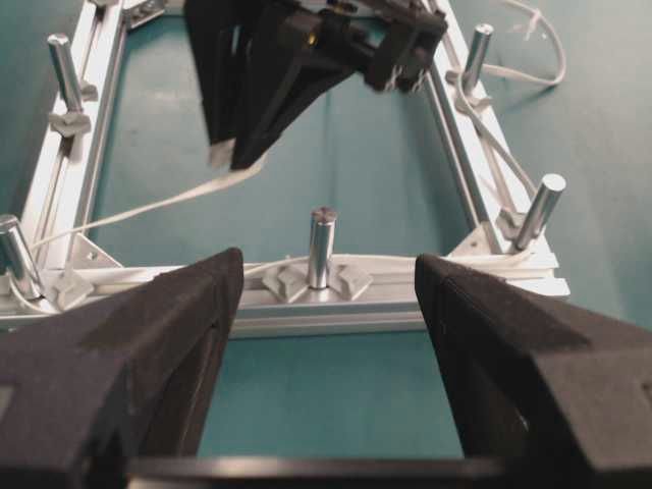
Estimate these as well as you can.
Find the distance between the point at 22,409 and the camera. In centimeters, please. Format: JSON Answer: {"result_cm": 8.8}
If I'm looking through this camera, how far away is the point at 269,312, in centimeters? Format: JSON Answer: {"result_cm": 35.0}
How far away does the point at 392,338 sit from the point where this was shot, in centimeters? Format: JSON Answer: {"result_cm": 37.1}
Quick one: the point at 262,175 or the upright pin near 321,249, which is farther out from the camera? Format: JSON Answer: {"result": "point at 262,175"}
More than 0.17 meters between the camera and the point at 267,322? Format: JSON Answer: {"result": true}
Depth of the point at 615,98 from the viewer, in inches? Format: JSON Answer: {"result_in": 21.1}
